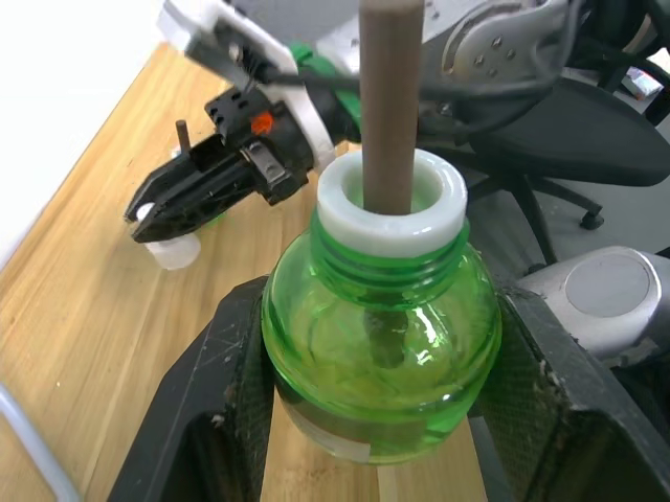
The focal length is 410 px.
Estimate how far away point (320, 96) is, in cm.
21.1
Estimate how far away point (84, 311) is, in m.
0.25
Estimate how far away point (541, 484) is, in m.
0.06
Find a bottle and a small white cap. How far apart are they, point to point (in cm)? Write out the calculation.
Bottle: at (380, 314), depth ≈ 6.4 cm
Small white cap: at (410, 235), depth ≈ 5.7 cm
Offset in the image plane ≈ 1.3 cm
Depth offset = 6.4 − 5.7 = 0.7 cm
Total distance = √(offset in the image plane² + depth offset²) = √(1.3² + 0.7²) = 1.5 cm
